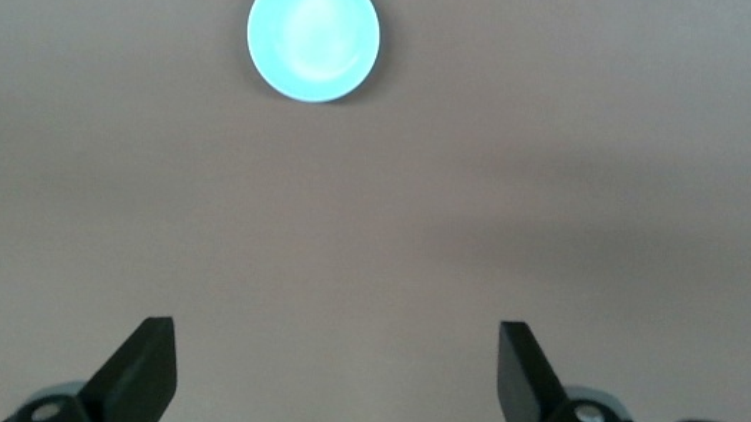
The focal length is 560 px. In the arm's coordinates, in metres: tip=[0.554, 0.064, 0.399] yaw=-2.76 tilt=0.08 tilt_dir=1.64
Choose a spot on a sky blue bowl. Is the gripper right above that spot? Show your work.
Sky blue bowl: at (312, 22)
Going straight down, the gripper lands at: (373, 115)
Offset right in the picture ≈ -0.057 m
Offset up in the picture ≈ 0.093 m
Picture right, in the arm's axes = (cos(yaw), sin(yaw)) = (cos(-2.76), sin(-2.76)) = (-0.928, -0.372)
Picture up, in the arm's axes = (-sin(yaw), cos(yaw)) = (0.372, -0.928)
Move = offset right · picture right + offset up · picture up = -0.057 · (-0.928, -0.372) + 0.093 · (0.372, -0.928) = (0.087, -0.065) m
Target = tip + move = (0.554, 0.064) + (0.087, -0.065) = (0.641, -0.001) m
Length of the move = √(0.087² + (-0.065)²) = 0.109 m
Lined up (within 0.02 m)? 0.109 ≥ 0.02, so no
